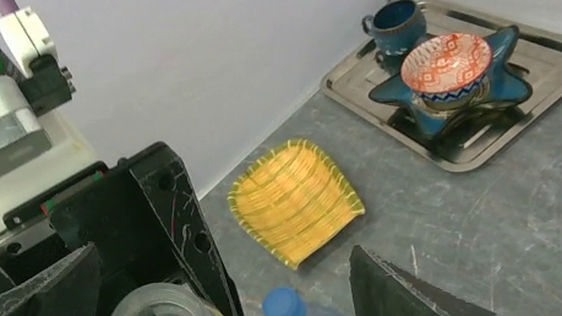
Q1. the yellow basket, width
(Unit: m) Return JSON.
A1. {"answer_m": 0.160}

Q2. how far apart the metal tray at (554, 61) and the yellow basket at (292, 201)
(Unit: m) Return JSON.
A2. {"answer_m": 0.410}

